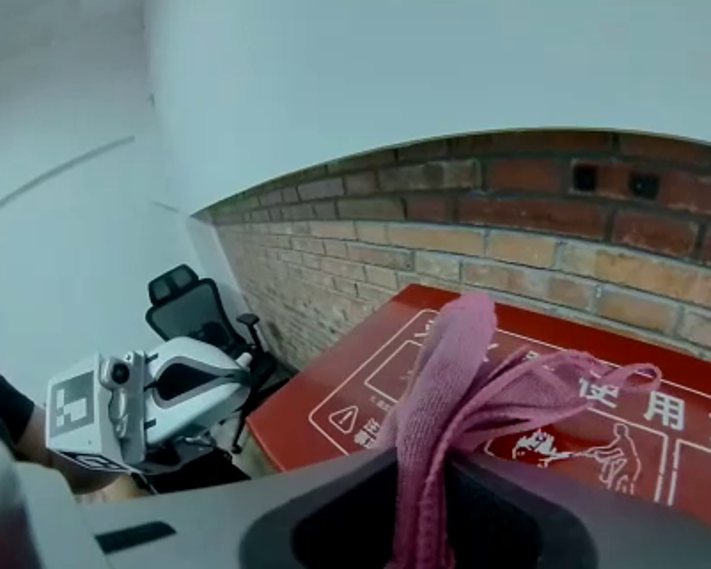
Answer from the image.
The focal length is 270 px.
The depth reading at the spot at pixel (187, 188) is 162.7 cm.
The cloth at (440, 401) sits 9.1 cm from the camera.
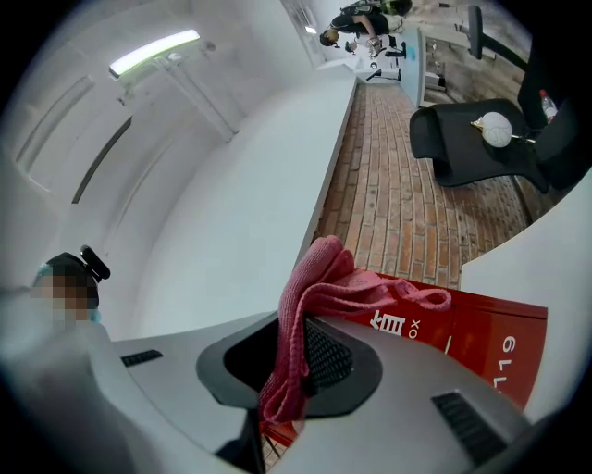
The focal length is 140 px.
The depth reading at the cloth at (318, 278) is 10.6 cm.
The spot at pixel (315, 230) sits 69.3 cm from the camera.
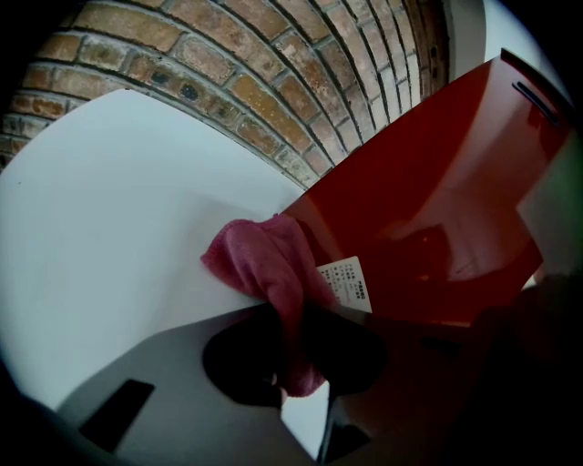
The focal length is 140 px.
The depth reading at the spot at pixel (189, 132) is 15.5 cm.
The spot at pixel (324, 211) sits 12.5 cm from the camera.
